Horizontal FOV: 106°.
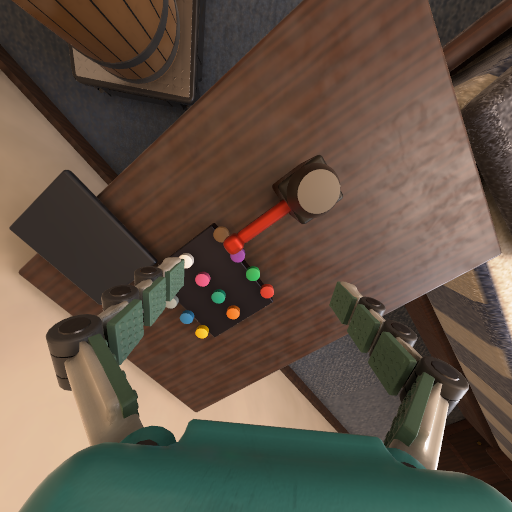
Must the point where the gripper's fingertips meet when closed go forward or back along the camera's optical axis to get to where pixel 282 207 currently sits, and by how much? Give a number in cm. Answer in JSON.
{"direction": "forward", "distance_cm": 13.9}

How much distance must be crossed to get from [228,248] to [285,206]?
109 mm

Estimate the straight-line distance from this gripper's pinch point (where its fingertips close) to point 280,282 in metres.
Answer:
0.294

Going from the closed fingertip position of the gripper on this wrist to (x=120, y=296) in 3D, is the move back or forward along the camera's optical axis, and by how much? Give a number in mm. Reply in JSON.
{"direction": "back", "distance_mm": 60}

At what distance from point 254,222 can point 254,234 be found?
0.062 feet

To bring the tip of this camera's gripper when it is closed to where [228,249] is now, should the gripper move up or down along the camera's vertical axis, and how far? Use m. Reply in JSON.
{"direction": "up", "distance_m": 0.031}

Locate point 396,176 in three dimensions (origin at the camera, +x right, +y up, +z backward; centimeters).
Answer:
(26.4, 15.0, -35.9)

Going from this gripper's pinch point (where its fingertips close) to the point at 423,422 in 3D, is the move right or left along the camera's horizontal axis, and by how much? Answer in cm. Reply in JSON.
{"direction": "right", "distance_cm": 4.7}

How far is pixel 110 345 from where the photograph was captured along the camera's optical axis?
0.252 feet

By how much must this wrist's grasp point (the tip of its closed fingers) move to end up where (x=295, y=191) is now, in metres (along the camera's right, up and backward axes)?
(0.046, 0.101, -0.090)

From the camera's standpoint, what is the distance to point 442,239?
15.80 inches

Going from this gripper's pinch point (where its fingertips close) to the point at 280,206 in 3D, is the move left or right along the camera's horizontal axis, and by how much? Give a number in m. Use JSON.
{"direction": "right", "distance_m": 0.034}

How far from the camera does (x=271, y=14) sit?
2.644 ft

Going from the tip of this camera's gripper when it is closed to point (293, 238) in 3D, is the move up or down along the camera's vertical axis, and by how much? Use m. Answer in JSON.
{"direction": "up", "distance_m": 0.057}

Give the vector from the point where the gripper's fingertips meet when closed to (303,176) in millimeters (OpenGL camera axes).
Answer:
(54, 117, -82)

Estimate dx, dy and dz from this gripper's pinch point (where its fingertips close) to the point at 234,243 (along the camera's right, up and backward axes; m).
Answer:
(-0.037, 0.040, -0.150)

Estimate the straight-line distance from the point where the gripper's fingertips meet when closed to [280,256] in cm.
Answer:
27.0

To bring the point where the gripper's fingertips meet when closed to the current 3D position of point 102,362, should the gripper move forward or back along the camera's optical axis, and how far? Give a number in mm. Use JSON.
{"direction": "back", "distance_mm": 89}

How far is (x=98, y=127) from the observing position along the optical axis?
37.11 inches

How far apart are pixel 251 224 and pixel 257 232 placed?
0.051 feet
